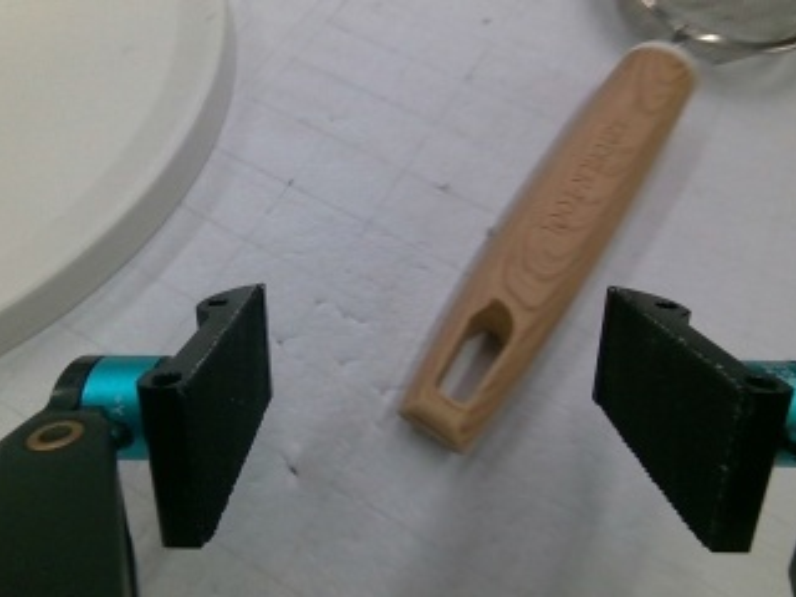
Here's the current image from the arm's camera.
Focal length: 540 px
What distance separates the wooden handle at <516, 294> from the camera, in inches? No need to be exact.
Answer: Approximately 5 in
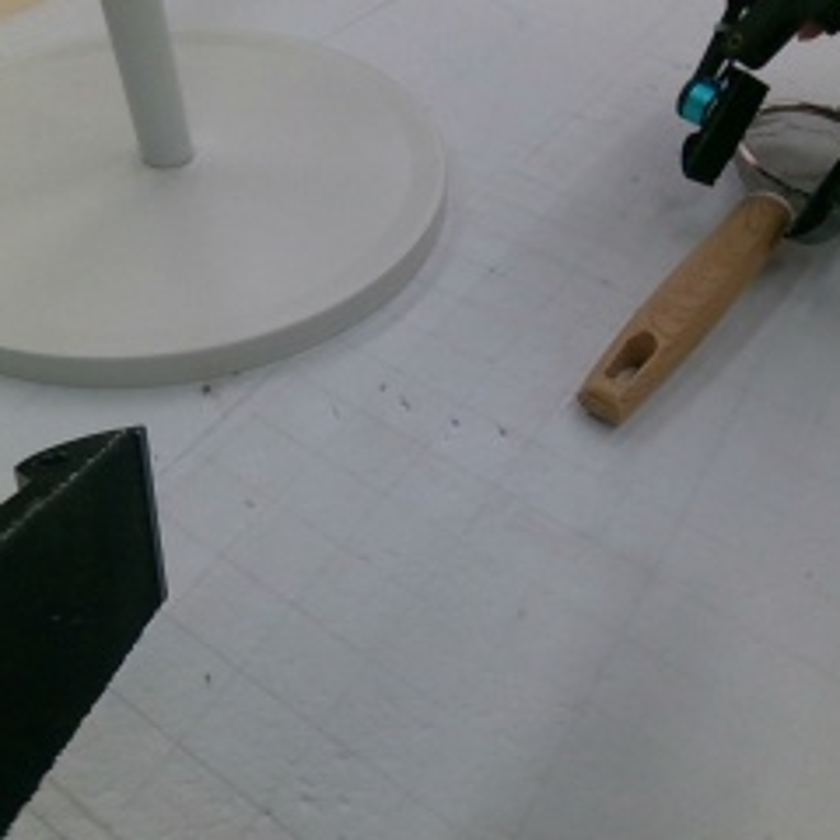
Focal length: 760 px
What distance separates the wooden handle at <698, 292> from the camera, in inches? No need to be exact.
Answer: Approximately 10 in
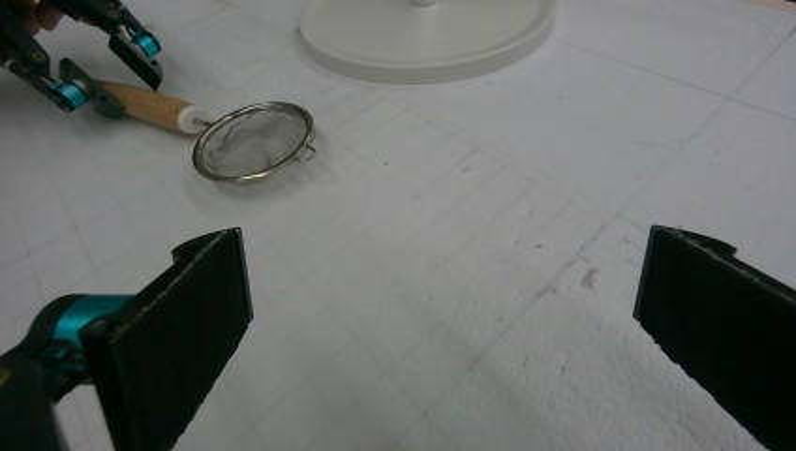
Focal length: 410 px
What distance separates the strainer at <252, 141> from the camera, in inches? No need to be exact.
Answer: Approximately 10 in
